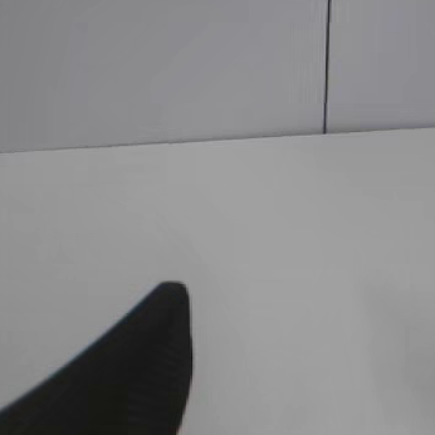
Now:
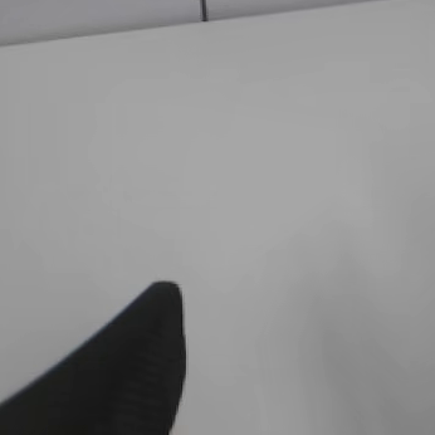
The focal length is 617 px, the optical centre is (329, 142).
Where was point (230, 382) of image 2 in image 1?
[355, 331]
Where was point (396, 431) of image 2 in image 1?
[434, 363]
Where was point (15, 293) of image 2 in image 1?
[254, 277]
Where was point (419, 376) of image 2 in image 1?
out of view
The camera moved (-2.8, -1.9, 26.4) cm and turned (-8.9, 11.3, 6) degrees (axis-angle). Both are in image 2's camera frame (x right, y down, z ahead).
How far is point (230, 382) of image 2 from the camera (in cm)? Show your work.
In image 1: (355, 331)
Lens distortion: small
Corrected for the turn = (355, 331) rotated by (8.9, -11.3, -6) degrees = (248, 234)
Shift in y = 234 - 382 = -148 px
Pixels from centre = 234 - 142 = 92 px
Depth = (focal length * move down - pixels from centre * move ahead) / shift = (617 * (-1.9) - 92 * 26.4) / (-148) = (-1172.3 - 2428.8) / (-148) = -3601.1 / (-148) = 24.3 cm
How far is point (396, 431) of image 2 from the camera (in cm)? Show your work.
In image 1: (434, 363)
Lens distortion: small
Corrected for the turn = (434, 363) rotated by (8.9, -11.3, -6) degrees = (326, 252)
Shift in y = 252 - 431 = -179 px
Pixels from centre = 252 - 142 = 110 px
Depth = (focal length * move down - pixels from centre * move ahead) / shift = (617 * (-1.9) - 110 * 26.4) / (-179) = (-1172.3 - 2904) / (-179) = -4076.3 / (-179) = 22.8 cm
